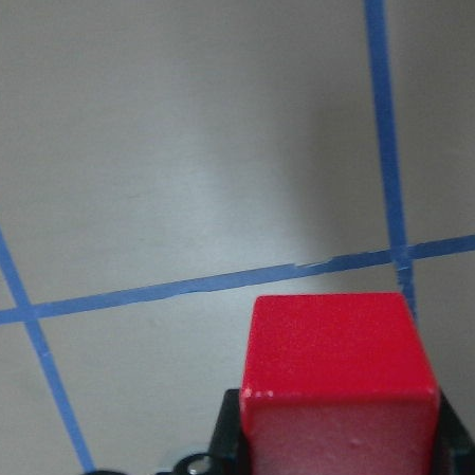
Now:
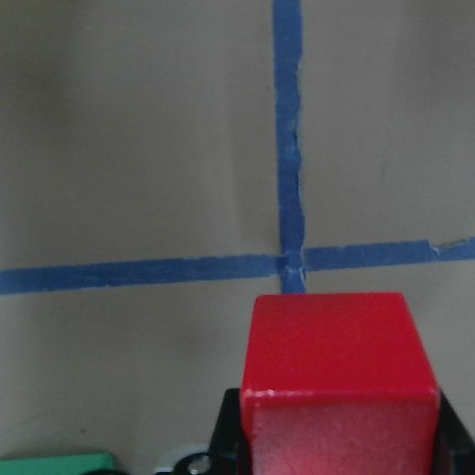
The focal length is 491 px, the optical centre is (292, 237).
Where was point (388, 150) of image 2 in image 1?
out of view
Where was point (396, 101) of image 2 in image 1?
out of view
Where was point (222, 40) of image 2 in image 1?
out of view
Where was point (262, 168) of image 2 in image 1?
out of view
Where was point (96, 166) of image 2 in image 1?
out of view
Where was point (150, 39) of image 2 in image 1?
out of view
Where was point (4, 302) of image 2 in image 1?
out of view
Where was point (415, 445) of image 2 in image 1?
moved
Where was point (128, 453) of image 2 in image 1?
out of view
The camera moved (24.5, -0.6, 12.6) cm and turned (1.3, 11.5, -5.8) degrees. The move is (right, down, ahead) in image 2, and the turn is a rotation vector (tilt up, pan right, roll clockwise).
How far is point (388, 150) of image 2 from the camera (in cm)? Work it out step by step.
Same point in image 1: out of view, so can't triangulate
Depth ≈ 18.1 cm
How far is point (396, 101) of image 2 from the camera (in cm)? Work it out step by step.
Same point in image 1: out of view, so can't triangulate
Depth ≈ 17.5 cm
